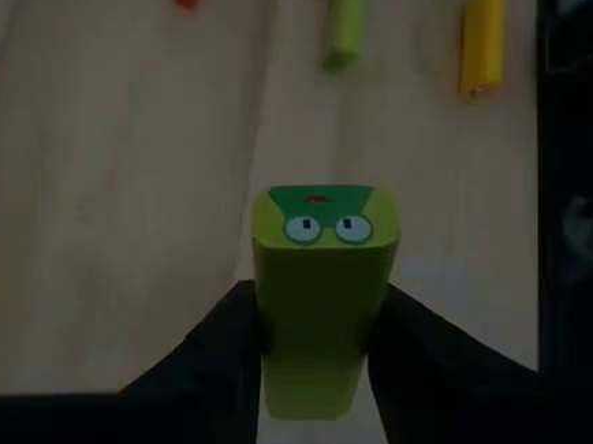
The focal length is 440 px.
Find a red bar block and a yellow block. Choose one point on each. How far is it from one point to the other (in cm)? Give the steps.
Red bar block: at (190, 0), depth ≈ 25.0 cm
Yellow block: at (484, 8), depth ≈ 28.5 cm
Difference in the image plane ≈ 18.4 cm
Depth difference = 28.5 - 25.0 = 3.5 cm
Straight-line distance = √(difference in the image plane² + depth difference²) = √(18.4² + 3.5²) = 18.7 cm
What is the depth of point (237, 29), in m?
0.254
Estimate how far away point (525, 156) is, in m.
0.296
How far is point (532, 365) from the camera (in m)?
0.271
